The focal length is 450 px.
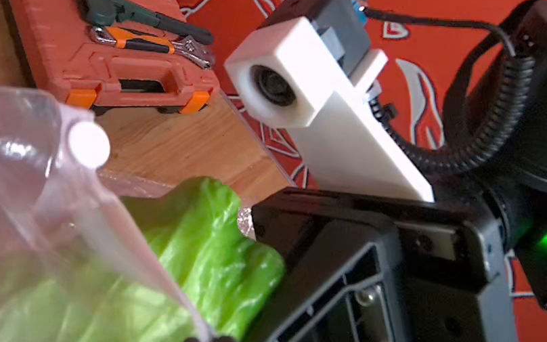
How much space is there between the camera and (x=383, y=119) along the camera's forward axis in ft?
0.60

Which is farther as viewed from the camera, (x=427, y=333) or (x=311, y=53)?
(x=427, y=333)

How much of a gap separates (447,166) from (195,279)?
10.9cm

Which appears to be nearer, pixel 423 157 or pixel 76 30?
pixel 423 157

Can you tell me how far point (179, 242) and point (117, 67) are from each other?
43.3 cm

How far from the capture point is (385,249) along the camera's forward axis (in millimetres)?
172

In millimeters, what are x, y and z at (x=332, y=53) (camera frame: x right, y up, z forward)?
(21, 41, 167)

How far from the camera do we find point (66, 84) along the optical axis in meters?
0.46

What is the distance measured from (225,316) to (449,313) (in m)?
0.08

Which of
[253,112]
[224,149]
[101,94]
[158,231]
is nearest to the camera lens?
[158,231]

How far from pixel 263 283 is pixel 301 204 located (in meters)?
0.05

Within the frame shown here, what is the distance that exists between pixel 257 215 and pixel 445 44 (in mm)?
542

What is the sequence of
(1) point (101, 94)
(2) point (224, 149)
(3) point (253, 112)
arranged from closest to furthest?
(3) point (253, 112), (1) point (101, 94), (2) point (224, 149)

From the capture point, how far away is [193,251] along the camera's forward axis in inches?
5.77

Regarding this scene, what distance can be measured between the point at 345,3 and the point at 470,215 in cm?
8.2

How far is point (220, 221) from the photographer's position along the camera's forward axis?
15.4 cm

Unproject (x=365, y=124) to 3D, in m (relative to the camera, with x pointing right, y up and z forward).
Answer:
(0.032, 0.017, 0.172)

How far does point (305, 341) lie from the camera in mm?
181

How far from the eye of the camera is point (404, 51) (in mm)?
687

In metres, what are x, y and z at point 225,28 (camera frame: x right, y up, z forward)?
(-0.089, 0.241, 0.789)

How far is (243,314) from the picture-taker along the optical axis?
0.510 ft

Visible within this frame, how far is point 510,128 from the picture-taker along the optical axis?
0.18 metres

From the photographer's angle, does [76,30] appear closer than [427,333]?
No
